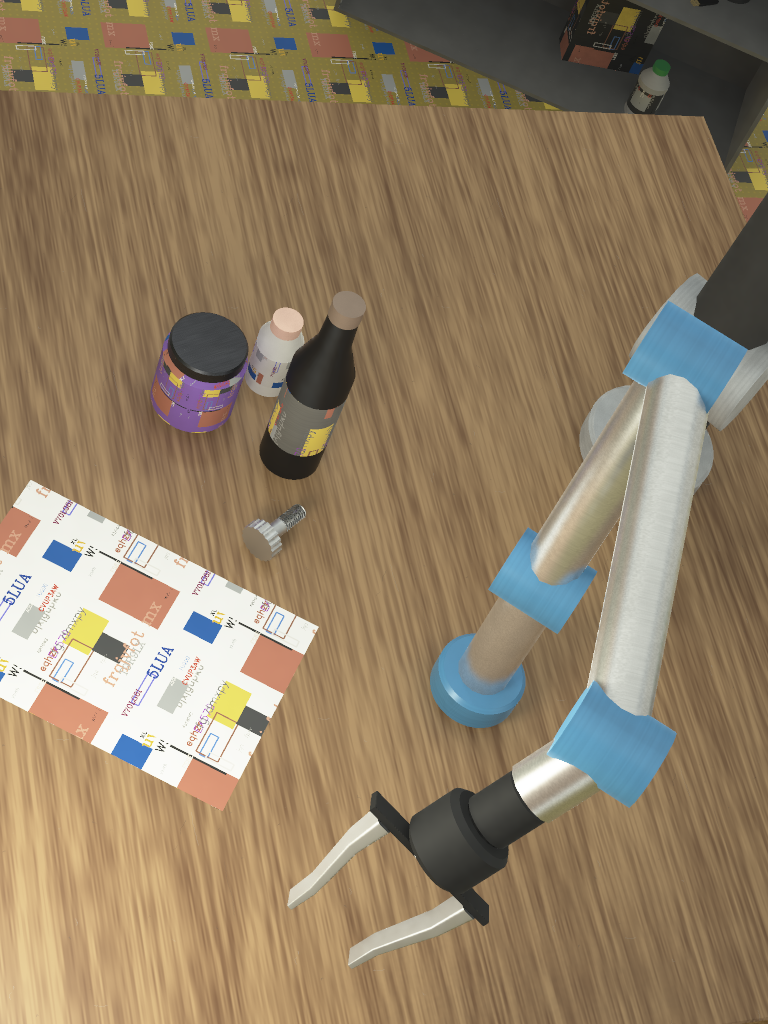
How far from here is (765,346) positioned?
5.771 ft

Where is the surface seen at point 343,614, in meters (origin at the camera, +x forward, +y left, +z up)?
(1.743, 0.037, -0.095)

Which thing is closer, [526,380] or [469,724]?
[469,724]

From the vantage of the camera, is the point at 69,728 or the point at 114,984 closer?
the point at 114,984

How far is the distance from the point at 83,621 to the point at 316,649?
8.34 inches

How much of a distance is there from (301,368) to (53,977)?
1.871ft

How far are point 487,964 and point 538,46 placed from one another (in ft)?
7.566

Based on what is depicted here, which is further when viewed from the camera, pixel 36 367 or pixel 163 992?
pixel 36 367

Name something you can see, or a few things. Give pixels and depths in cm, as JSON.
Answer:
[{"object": "bottle", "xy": [313, 393], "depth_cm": 170.1}, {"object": "jar", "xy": [199, 372], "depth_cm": 173.4}]

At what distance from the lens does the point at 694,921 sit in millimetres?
1666

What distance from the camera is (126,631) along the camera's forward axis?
65.83 inches

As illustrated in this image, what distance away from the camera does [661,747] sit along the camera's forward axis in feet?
4.279

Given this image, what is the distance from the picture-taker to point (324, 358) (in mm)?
1680

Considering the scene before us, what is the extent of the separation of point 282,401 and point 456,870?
0.551 meters

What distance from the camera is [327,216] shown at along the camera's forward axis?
6.606 feet

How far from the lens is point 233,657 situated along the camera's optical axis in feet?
5.534

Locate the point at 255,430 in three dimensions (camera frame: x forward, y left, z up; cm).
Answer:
(183.2, 12.5, 7.9)

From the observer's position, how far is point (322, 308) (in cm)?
194.1
